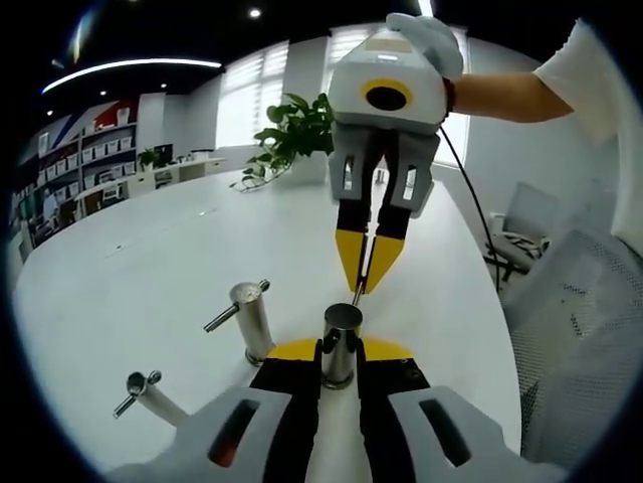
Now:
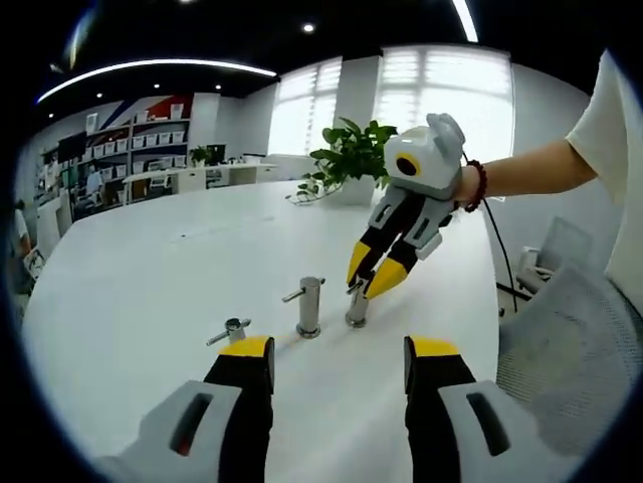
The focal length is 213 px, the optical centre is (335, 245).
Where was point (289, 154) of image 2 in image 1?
[238, 145]
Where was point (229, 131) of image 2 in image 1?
[176, 130]
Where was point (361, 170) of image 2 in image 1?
[311, 146]
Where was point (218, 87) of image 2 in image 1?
[164, 85]
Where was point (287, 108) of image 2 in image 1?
[234, 98]
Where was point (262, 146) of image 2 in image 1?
[210, 140]
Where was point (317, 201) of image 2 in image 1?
[266, 186]
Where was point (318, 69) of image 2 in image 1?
[264, 55]
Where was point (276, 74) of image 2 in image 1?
[221, 65]
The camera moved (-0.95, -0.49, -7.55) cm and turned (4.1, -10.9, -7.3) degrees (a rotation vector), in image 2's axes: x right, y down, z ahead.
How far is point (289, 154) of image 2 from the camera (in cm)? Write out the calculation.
Same point in image 1: (238, 145)
Lens distortion: too large to triangulate
Depth by eye ≈ 358.8 cm
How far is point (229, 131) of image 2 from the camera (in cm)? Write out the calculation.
Same point in image 1: (176, 130)
Lens distortion: too large to triangulate
Depth by eye ≈ 428.9 cm
